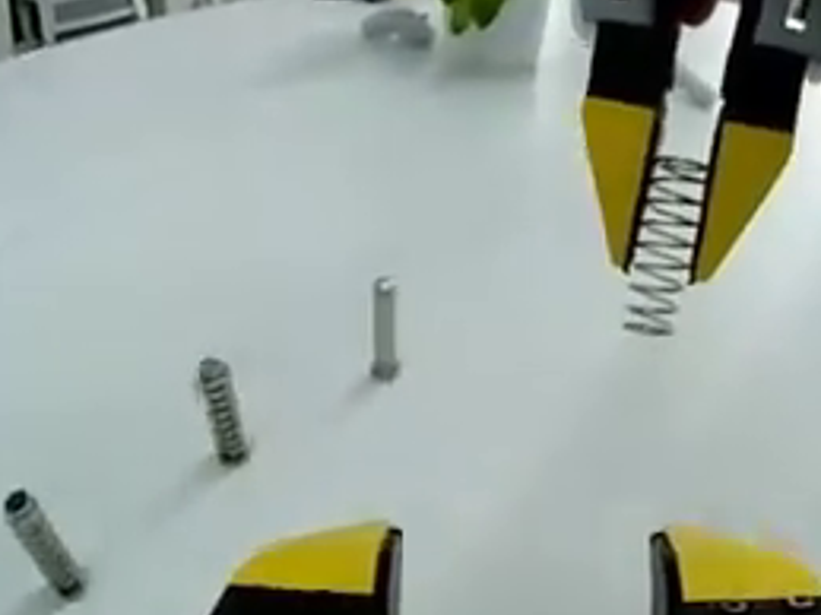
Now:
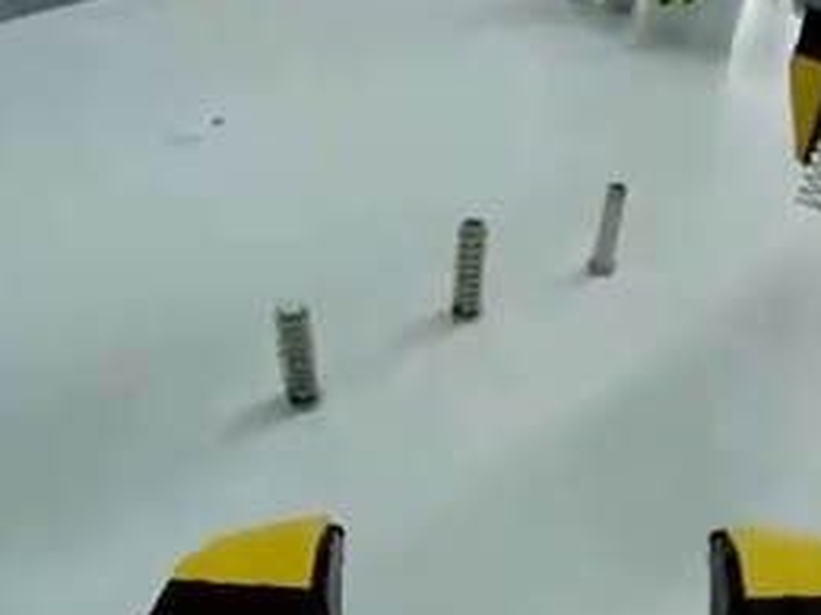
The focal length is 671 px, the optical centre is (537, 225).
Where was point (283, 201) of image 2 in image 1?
[45, 334]
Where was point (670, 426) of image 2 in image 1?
[481, 563]
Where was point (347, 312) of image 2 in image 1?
[103, 477]
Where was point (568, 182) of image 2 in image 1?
[351, 263]
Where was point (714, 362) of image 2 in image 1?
[528, 470]
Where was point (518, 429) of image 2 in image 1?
hidden
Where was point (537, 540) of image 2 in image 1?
out of view
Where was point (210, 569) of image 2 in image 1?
on the gripper
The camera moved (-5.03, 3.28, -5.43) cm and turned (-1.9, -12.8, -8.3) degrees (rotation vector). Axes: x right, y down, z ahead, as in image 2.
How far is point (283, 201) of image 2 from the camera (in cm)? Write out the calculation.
Same point in image 1: (45, 334)
Lens distortion: too large to triangulate
Depth ≈ 43.6 cm
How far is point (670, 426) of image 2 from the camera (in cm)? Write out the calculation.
Same point in image 1: (481, 563)
Lens distortion: too large to triangulate
Depth ≈ 31.2 cm
